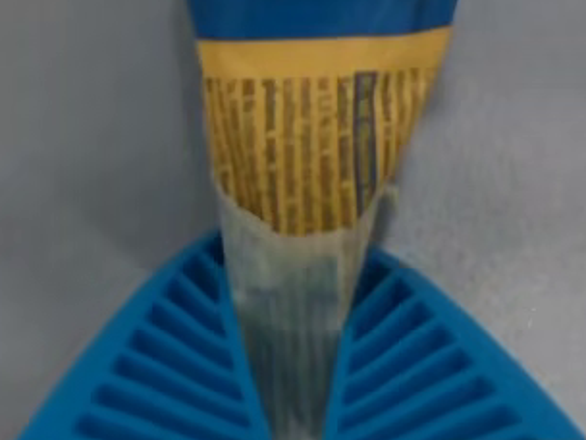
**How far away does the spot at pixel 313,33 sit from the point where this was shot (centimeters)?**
14.0 cm.

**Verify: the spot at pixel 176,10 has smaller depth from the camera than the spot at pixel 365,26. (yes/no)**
No.

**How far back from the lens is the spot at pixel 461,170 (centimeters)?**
19.9 cm.

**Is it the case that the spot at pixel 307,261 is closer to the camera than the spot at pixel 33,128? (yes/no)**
Yes.

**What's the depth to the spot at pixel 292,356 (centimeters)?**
16.5 cm.

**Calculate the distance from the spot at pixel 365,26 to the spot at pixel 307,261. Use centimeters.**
3.4 cm.

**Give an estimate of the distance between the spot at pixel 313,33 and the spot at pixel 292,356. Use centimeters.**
4.9 cm.

